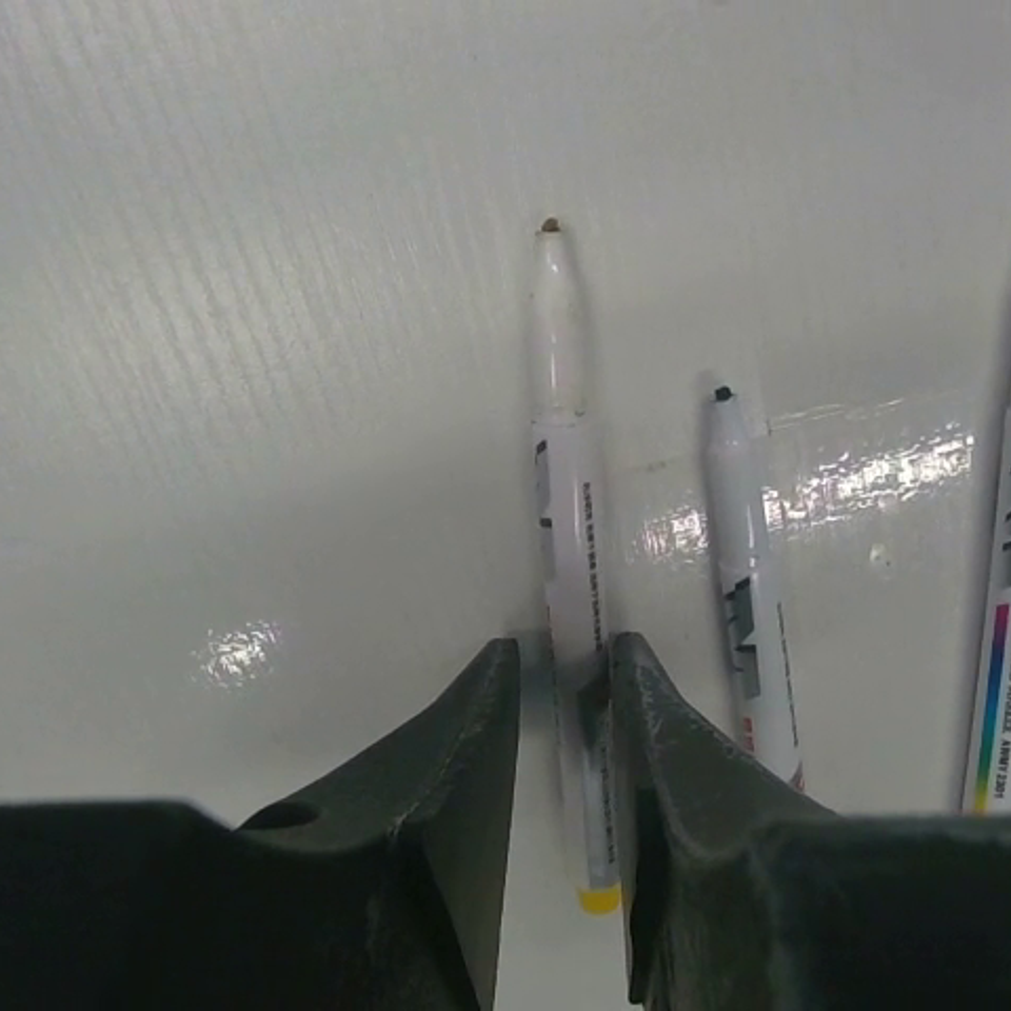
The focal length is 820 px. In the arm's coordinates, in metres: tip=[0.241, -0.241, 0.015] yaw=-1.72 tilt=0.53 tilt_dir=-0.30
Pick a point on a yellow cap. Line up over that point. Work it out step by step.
Yellow cap: pixel (603, 900)
Going straight down, the gripper lands at: (565, 650)
Offset right in the picture ≈ 0.007 m
Offset up in the picture ≈ -0.055 m
Picture right, in the arm's axes = (cos(yaw), sin(yaw)) = (cos(-1.72), sin(-1.72)) = (-0.149, -0.989)
Picture up, in the arm's axes = (-sin(yaw), cos(yaw)) = (0.989, -0.149)
Move = offset right × picture right + offset up × picture up = 0.007 × (-0.149, -0.989) + (-0.055) × (0.989, -0.149) = (-0.055, 0.001) m
Target = tip + move = (0.241, -0.241) + (-0.055, 0.001) = (0.186, -0.240) m
Distance to move = √((-0.055)² + 0.001²) = 0.055 m
Lined up to begin with (within 0.02 m)? 0.055 ≥ 0.02, so no
